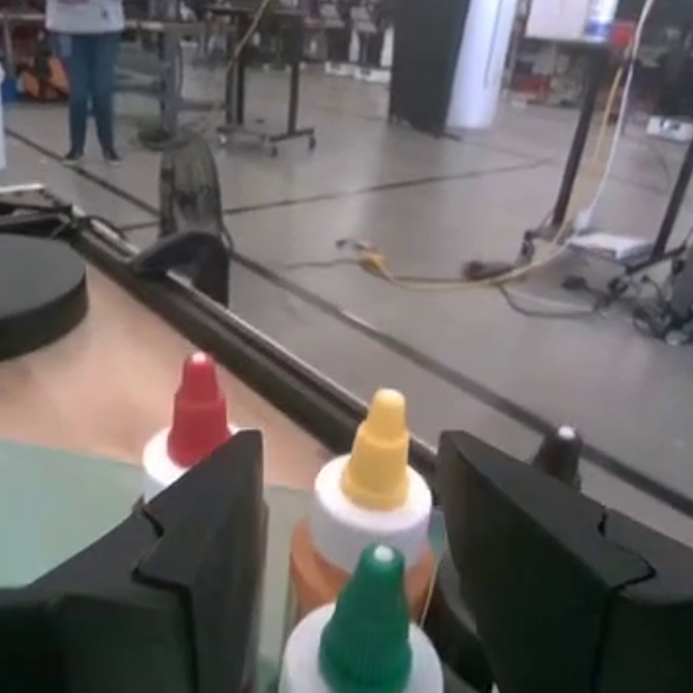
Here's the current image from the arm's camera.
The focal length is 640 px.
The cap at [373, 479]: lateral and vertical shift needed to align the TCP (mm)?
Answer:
Right 8 millimetres, then down 20 millimetres.
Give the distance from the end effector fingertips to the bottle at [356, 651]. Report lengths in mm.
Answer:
31 millimetres.
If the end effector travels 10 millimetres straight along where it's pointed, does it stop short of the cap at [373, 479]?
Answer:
Yes.
